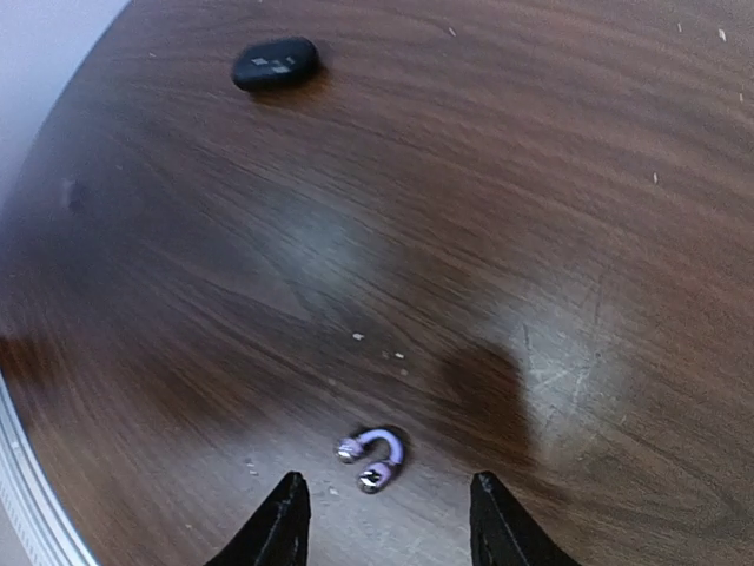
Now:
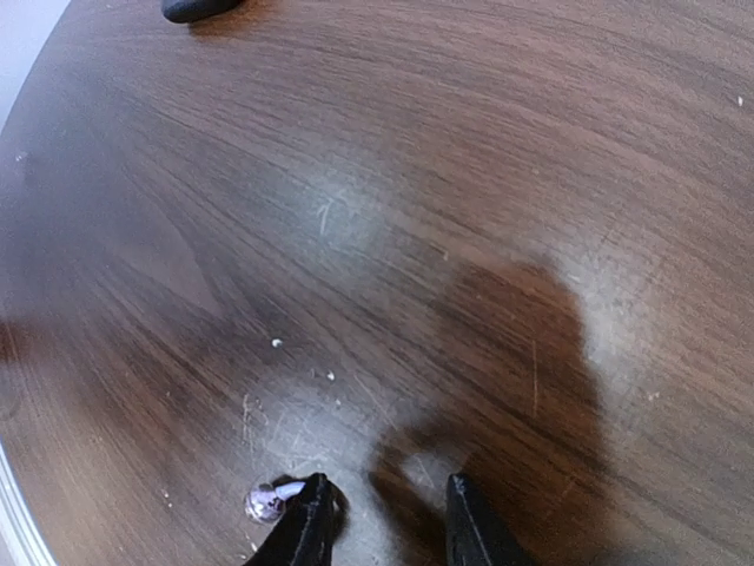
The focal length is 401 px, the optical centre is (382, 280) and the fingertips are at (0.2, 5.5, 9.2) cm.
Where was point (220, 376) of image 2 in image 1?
[310, 363]
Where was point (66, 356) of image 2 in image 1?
[136, 361]
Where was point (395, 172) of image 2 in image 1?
[438, 227]
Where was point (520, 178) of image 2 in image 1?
[515, 232]
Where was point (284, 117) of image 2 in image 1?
[356, 183]
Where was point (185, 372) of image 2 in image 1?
[276, 363]
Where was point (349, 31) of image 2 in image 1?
[399, 123]
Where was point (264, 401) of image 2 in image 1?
[348, 377]
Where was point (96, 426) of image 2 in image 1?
[172, 418]
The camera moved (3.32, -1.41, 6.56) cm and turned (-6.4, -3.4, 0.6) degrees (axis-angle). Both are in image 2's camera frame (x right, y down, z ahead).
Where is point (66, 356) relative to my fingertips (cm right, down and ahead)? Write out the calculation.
Same point in image 1: (136, 361)
Lens distortion: too large to triangulate
Estimated depth ~ 17.9 cm
Right of the camera ~ -18.4 cm
Down from the camera ~ 4.4 cm
From the fingertips = (right, down, depth) - fingertips = (-18.4, 4.4, 17.9) - (0.2, 5.5, 9.2) = (-18.6, -1.1, 8.7) cm
Between the fingers? no
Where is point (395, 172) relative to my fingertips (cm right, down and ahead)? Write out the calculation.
Same point in image 1: (438, 227)
Lens distortion: small
Corrected for the turn = (438, 227) rotated by (6.4, 3.4, -0.6) degrees = (463, 179)
Parallax in x = 463 - 395 = 68 px
Pixels from centre = 463 - 382 = 81 px
Depth = (focal length * move right - pixels from centre * move ahead) / parallax = (401 * 3.32 - 81 * 6.56) / 68 = (1331.32 - 531.36) / 68 = 799.96 / 68 = 11.8 cm
Right of the camera = (x - centre x) * depth / focal length = (395 - 382) * 11.8 / 401 = 0.4 cm
Down from the camera = (y - centre y) * depth / focal length = (172 - 280) * 11.8 / 401 = -3.2 cm
From the fingertips = (right, down, depth) - fingertips = (0.4, -3.2, 11.8) - (0.2, 5.5, 9.2) = (0.2, -8.7, 2.6) cm
Between the fingers? no
